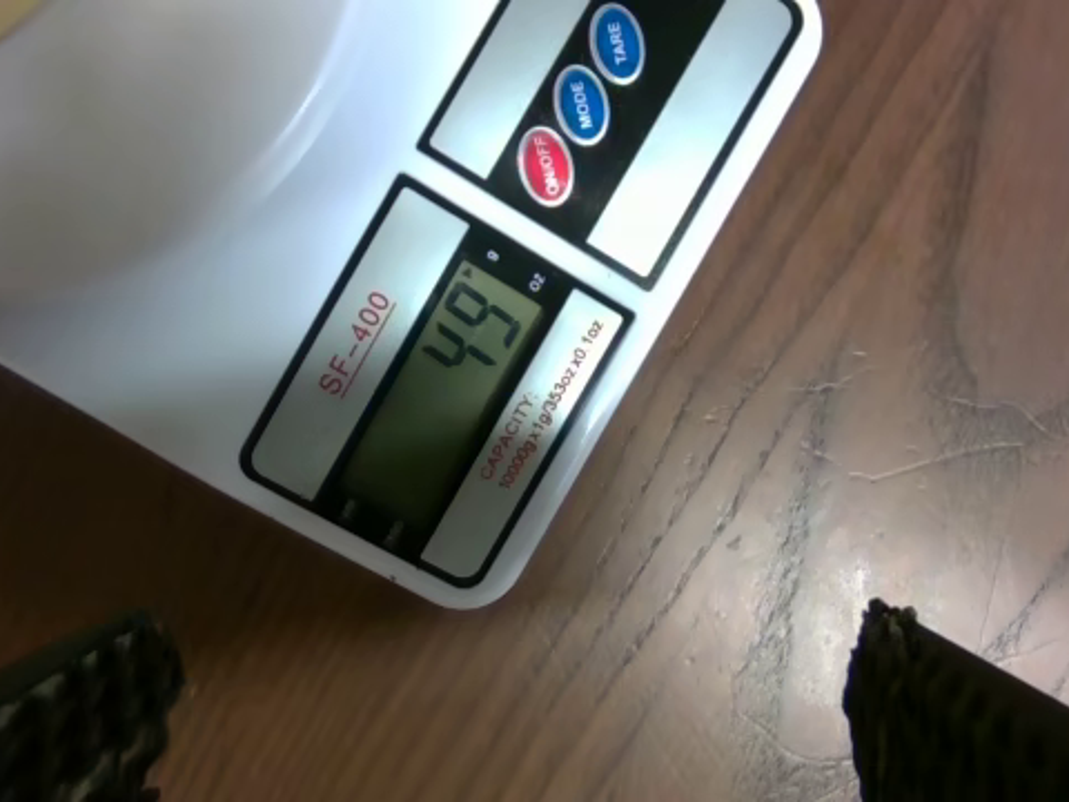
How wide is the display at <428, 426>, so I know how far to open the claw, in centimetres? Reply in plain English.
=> The breadth of the display at <428, 426> is about 2.2 cm.
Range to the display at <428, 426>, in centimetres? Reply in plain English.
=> In camera coordinates, the display at <428, 426> has a depth of 14.9 cm.
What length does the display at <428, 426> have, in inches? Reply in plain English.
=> Taking its longest dimension, the display at <428, 426> measures about 2.1 in.
